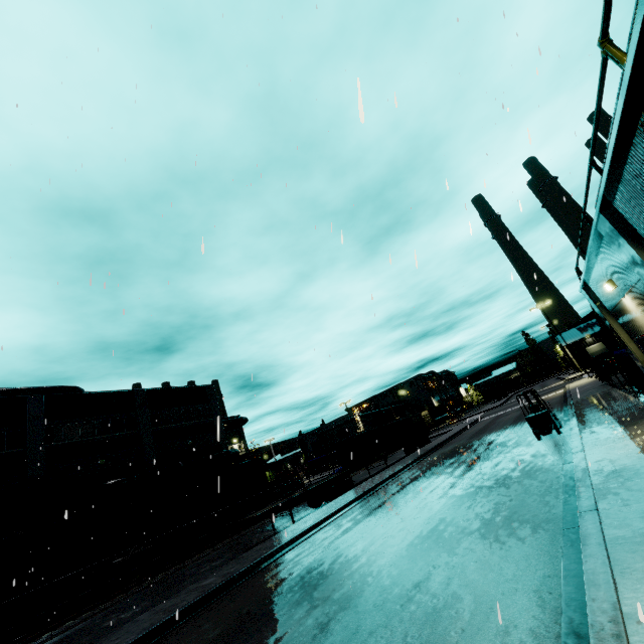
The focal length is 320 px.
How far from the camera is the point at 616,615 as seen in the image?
3469 mm

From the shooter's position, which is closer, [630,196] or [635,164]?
[635,164]

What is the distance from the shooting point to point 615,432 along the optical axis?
420 inches

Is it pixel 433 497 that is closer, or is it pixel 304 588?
pixel 304 588

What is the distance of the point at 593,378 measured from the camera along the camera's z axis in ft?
115

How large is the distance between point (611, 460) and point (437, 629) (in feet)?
21.8

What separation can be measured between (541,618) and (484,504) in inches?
231

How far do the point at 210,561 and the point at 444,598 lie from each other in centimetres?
1786

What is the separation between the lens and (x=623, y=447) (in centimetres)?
886

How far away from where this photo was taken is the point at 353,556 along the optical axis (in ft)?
31.6

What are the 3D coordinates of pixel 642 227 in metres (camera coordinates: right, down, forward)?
(5.69, -1.67, 5.71)

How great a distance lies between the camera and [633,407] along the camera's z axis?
1334 cm

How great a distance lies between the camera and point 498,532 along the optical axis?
736 cm

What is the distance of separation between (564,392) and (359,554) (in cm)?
3517

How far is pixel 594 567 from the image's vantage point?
14.4 feet

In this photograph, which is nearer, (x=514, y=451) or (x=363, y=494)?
(x=514, y=451)

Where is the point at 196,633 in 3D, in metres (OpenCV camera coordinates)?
(-3.33, 8.27, 8.55)

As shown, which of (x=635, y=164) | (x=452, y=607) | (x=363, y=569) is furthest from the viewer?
(x=363, y=569)

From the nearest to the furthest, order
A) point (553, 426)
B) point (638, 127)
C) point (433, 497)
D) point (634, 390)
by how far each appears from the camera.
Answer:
point (638, 127) < point (433, 497) < point (553, 426) < point (634, 390)

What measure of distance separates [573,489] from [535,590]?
4205 millimetres

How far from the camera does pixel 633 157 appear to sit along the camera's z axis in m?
4.66

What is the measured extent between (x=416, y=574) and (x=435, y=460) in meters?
17.8

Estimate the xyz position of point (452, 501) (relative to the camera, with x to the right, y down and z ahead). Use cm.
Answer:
(455, 628, 1125)
